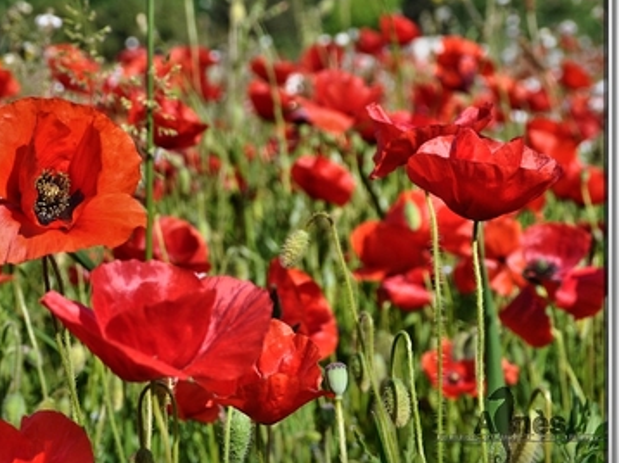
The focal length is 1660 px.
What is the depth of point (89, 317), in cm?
49.2
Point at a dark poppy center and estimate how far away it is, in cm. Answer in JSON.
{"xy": [52, 197], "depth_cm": 55.9}
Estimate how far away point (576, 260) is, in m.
0.77
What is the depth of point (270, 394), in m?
0.55
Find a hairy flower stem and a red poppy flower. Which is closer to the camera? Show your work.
Hairy flower stem: pixel (149, 92), depth ≈ 62.9 cm
Red poppy flower: pixel (168, 323), depth ≈ 48.7 cm
Compare the depths: 48.7 < 62.9
Answer: red poppy flower
